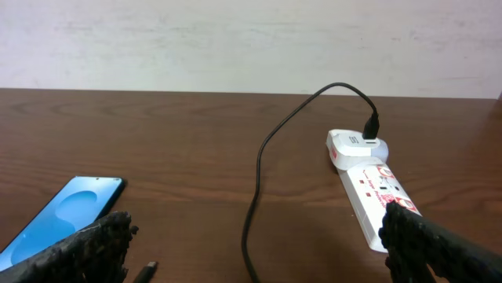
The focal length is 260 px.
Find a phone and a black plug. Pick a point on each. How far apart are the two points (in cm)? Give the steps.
Phone: pixel (82, 201), depth ≈ 30.6 cm
Black plug: pixel (372, 126), depth ≈ 32.3 cm
Difference in the image plane ≈ 37.0 cm
Depth difference = 32.3 - 30.6 = 1.7 cm
Distance = √(difference in the image plane² + depth difference²) = √(37.0² + 1.7²) = 37.0 cm
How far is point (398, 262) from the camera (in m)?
0.083
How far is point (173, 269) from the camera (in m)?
0.245
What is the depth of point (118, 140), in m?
0.435
